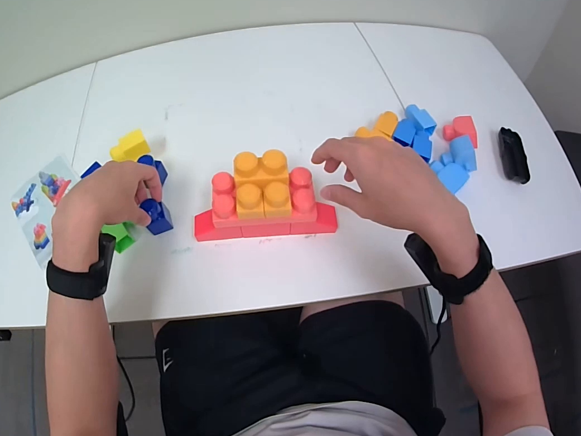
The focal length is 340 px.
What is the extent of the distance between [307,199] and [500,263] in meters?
0.37

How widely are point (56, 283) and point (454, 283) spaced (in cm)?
38.6

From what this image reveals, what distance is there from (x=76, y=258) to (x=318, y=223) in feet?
0.99

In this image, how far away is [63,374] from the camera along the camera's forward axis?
0.861 ft

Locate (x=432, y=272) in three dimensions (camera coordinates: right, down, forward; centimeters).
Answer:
(14.7, 5.1, 32.6)

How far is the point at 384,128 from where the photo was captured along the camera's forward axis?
526 millimetres

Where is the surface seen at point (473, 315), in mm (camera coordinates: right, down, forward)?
(184, 87, 292)

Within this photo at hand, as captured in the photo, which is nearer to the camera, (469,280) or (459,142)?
(469,280)

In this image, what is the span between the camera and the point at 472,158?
496 millimetres

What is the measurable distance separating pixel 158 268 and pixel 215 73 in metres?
0.40

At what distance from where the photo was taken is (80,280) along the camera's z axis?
0.28 m

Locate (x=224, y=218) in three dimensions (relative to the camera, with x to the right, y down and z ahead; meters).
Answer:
(-0.081, 0.000, 0.420)

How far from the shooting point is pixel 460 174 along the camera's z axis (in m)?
0.51

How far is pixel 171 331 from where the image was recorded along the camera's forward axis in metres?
0.51

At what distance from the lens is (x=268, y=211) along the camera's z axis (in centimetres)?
40.7

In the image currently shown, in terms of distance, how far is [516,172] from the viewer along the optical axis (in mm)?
546

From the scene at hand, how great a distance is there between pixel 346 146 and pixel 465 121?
361 mm

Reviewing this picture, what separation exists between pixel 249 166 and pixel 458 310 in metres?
0.28

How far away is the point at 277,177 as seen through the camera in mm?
399
